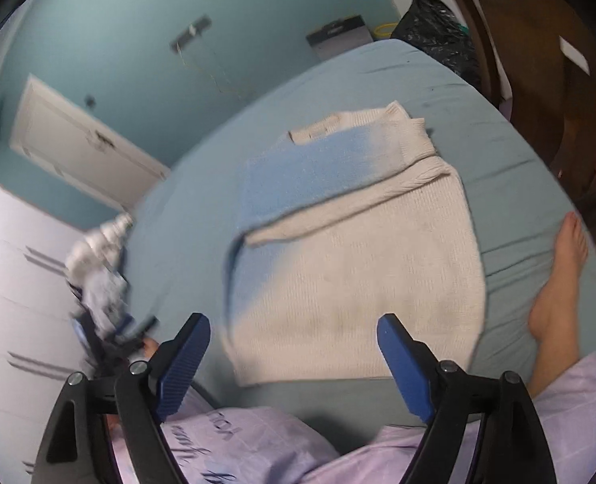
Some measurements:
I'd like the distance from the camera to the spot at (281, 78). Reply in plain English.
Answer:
Approximately 150.1cm.
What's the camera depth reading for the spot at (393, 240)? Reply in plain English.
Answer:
Roughly 40.8cm.
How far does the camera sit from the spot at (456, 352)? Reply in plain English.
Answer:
Close to 28.6cm.
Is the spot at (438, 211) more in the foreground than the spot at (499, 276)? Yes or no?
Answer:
no
